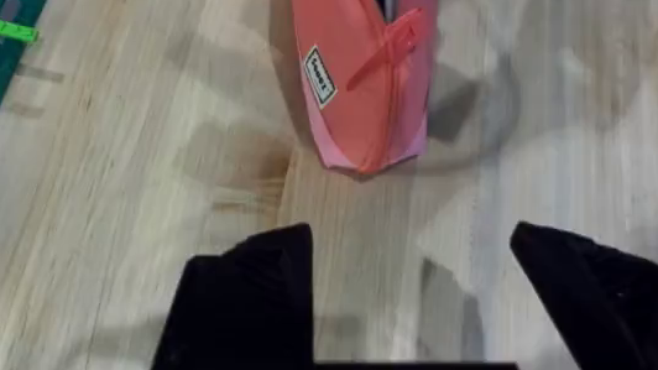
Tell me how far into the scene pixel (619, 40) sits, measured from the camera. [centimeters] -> 40.8 cm
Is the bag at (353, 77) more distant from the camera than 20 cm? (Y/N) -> Y
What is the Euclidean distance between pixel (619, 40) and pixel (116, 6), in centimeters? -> 41.8 cm
